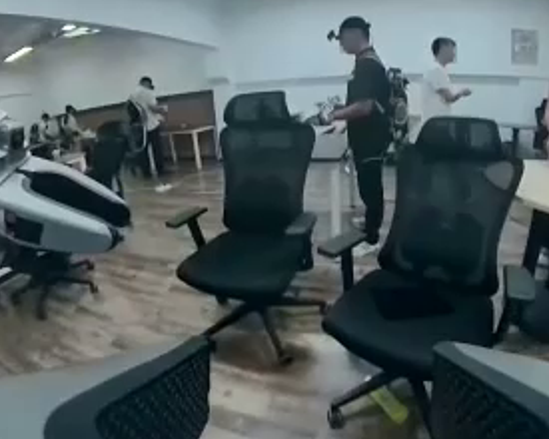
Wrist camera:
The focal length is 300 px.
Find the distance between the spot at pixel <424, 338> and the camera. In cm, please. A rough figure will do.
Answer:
I'd say 76 centimeters.
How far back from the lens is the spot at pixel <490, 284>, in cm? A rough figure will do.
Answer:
Estimated at 93 centimeters.
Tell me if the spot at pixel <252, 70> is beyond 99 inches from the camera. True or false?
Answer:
True
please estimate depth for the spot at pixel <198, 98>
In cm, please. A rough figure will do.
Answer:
533 centimeters or so.
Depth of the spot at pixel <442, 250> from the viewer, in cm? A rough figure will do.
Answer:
Its depth is about 105 centimeters.
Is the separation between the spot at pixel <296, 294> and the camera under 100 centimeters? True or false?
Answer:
False
